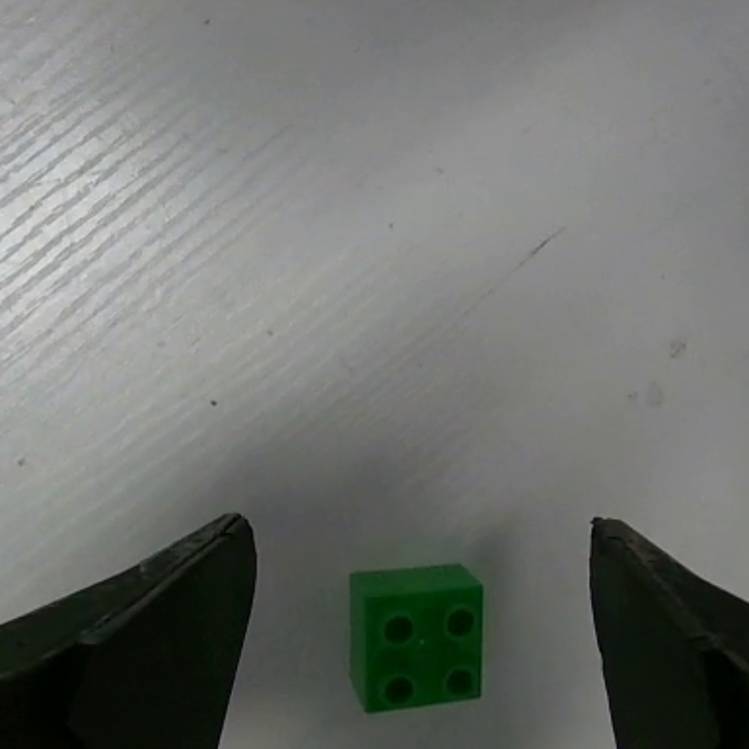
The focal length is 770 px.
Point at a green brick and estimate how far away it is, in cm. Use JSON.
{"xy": [417, 639], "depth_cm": 19.4}
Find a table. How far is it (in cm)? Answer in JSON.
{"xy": [425, 209], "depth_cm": 19.7}
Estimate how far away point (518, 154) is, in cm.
20.3
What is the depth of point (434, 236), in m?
0.199
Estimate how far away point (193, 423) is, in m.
0.188
